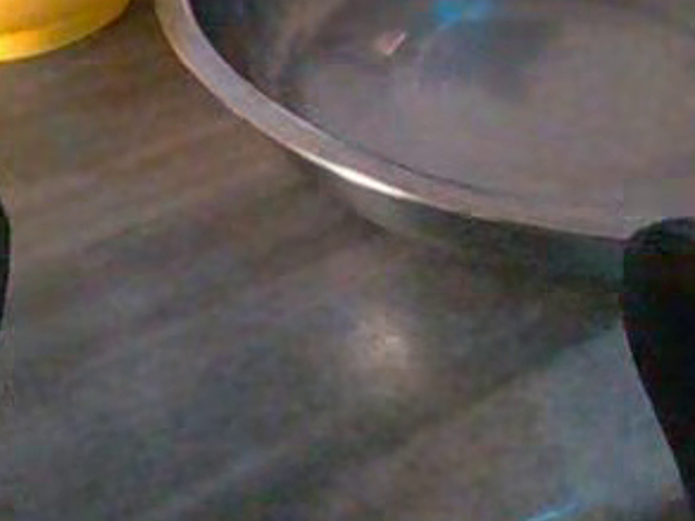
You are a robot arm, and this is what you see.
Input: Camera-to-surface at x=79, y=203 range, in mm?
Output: approx. 170mm
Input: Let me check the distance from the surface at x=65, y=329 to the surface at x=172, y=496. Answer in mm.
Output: approx. 35mm
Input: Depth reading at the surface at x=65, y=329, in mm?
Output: approx. 148mm
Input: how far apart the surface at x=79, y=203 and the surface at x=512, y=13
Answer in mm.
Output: approx. 106mm
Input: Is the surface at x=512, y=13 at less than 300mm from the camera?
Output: yep
